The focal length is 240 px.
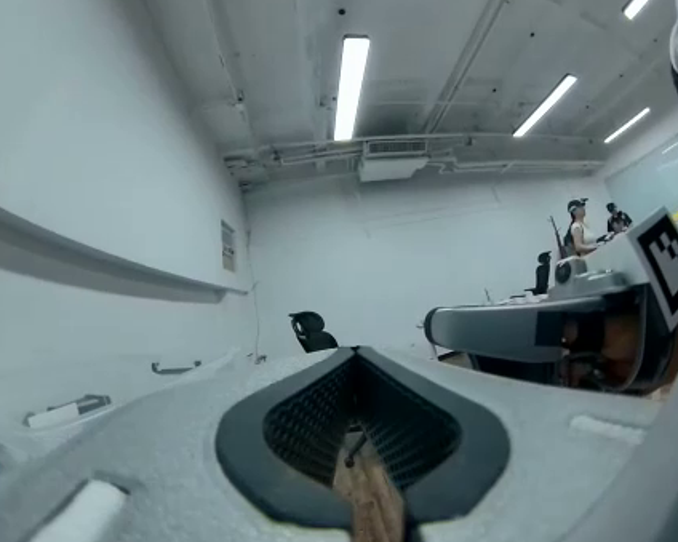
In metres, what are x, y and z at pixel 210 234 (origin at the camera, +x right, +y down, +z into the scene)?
(-1.262, -0.327, 2.212)

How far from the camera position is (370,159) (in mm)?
2979

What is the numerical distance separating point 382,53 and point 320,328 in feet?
8.79

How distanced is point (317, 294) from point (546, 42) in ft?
15.71

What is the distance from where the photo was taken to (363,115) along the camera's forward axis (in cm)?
274.2

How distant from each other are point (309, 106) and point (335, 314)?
269.5 cm

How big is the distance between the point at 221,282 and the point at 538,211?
209.46 inches

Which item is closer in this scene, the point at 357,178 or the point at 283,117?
the point at 283,117

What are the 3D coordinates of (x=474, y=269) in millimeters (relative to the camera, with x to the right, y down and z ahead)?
(2118, 28, 3483)

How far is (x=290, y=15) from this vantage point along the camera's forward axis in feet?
4.26

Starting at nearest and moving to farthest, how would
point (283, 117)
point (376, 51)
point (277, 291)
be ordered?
1. point (376, 51)
2. point (283, 117)
3. point (277, 291)

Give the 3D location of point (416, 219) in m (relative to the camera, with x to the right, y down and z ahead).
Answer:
(1.209, -0.782, 3.567)

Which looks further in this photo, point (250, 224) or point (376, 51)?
point (250, 224)

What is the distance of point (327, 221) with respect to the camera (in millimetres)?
3518

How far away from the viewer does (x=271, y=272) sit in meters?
3.39

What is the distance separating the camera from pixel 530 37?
159.8cm

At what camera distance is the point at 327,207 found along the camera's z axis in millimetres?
3547

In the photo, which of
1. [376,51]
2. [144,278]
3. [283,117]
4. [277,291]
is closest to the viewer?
[144,278]

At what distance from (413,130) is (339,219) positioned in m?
1.82

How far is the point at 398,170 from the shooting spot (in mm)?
3304

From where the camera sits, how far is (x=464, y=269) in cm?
347.7

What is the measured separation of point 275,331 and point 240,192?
2.10m

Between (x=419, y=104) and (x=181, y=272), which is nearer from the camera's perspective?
(x=181, y=272)
